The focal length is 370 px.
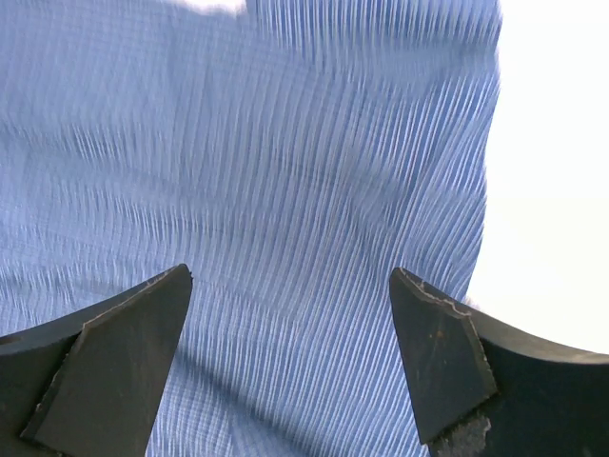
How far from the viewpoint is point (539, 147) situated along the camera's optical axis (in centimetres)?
29.3

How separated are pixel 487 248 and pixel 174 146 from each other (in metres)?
0.280

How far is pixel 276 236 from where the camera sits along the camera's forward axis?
12.64 inches

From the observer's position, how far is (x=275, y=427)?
348 millimetres

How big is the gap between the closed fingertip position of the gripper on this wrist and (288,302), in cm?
18.8

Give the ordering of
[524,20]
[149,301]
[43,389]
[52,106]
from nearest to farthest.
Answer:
[43,389] → [149,301] → [524,20] → [52,106]

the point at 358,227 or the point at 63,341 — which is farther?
the point at 358,227

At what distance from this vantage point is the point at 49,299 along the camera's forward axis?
359 millimetres

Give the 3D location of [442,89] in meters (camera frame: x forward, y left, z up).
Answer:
(0.294, -0.110, 0.114)

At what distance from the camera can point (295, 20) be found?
297 millimetres

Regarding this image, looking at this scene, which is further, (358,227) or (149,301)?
(358,227)

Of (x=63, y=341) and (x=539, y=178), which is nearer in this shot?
(x=63, y=341)

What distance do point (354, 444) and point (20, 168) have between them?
1.326ft

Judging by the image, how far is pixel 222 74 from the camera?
0.309m

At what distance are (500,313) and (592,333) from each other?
3.05 inches

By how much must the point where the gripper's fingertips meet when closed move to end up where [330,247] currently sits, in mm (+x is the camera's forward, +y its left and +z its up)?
(171, -28, 6)

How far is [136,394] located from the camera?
0.338 ft

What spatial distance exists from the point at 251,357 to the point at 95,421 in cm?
27.0

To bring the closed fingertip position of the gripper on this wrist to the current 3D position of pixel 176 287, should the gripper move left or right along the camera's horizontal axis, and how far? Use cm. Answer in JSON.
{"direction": "left", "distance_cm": 4.0}

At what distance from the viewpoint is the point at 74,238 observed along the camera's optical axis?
1.125 feet

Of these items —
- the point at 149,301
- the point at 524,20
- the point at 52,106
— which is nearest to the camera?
the point at 149,301

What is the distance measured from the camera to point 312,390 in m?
0.346

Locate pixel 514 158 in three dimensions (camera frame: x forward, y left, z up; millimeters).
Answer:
(297, -168, 61)

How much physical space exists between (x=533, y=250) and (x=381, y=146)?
15.3 centimetres

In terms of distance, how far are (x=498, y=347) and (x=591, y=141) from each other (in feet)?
0.986

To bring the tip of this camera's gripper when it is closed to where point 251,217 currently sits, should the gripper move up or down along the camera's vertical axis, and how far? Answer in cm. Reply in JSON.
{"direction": "up", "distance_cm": 3.1}

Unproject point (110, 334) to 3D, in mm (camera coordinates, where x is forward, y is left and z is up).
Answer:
(90, 47, -24)
